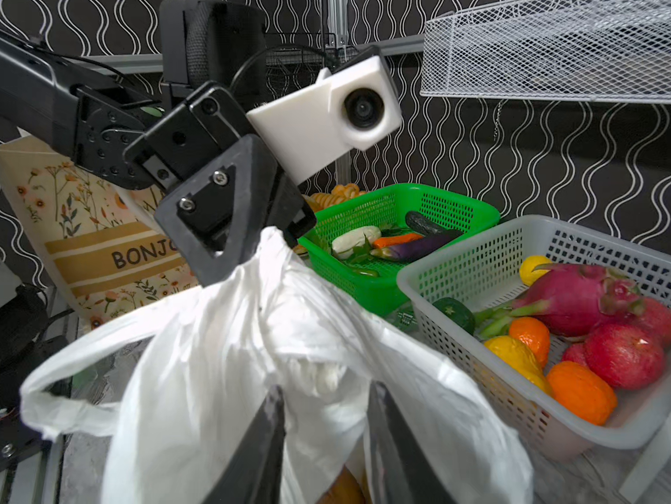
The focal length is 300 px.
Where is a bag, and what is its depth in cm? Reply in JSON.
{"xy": [261, 330], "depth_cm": 9.5}
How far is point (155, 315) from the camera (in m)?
0.113
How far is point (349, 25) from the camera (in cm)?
79.9
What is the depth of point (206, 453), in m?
0.086
